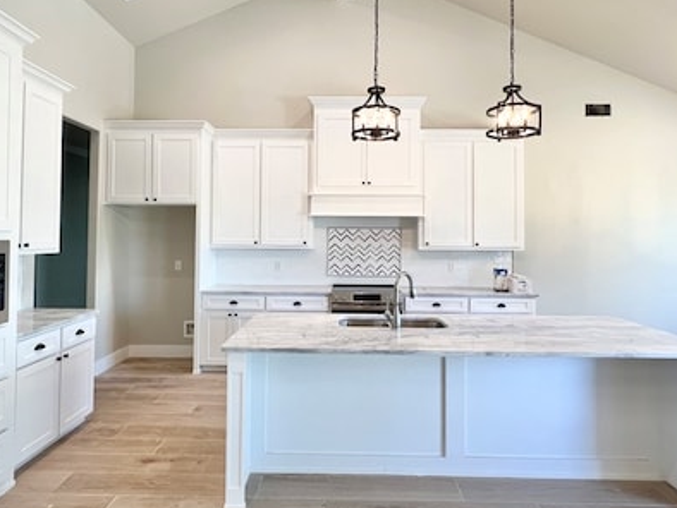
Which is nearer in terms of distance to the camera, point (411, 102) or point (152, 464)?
point (152, 464)

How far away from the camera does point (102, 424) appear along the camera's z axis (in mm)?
3611

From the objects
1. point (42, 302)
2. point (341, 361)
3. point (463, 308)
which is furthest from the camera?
point (42, 302)

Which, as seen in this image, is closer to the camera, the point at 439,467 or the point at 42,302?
the point at 439,467

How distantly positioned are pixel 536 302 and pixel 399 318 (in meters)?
3.07

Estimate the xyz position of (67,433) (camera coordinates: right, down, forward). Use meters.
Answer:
(-1.88, 1.24, 3.42)

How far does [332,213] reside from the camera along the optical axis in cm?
500

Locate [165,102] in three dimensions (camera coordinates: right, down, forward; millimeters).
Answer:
(-1968, -1742, 5405)

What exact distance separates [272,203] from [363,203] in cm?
97

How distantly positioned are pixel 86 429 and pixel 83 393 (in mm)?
251

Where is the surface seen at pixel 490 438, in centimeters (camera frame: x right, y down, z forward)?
(86, 104, 282)

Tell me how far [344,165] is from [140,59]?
2.71 m

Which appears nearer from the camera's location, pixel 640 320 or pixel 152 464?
pixel 152 464

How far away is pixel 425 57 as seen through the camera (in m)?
5.39

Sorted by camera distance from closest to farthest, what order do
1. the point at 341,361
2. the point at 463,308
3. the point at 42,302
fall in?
the point at 341,361, the point at 463,308, the point at 42,302

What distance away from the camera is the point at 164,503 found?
101 inches

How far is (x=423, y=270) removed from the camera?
5396 millimetres

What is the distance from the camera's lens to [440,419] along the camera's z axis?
9.27 feet

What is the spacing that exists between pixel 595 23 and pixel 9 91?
16.4ft

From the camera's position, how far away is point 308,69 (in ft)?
17.7

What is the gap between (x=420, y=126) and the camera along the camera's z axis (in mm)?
5129

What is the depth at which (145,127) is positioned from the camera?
487 centimetres

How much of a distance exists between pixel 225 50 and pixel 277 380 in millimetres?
4103
